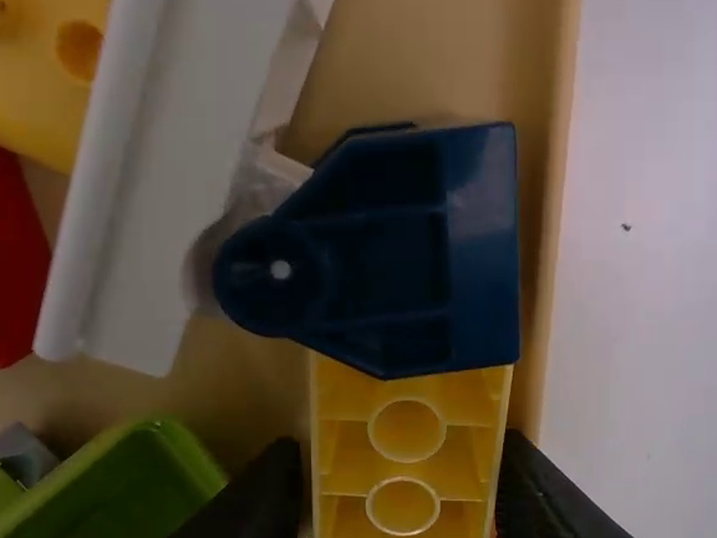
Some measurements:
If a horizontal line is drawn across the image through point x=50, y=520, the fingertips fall above it.
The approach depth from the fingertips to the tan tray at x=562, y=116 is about 21 millimetres.
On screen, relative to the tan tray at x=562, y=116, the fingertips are lower.
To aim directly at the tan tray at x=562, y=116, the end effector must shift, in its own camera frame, up.
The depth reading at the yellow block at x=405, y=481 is 84 millimetres.
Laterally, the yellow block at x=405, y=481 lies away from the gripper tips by 1 millimetre to the right.
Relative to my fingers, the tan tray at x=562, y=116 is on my right.
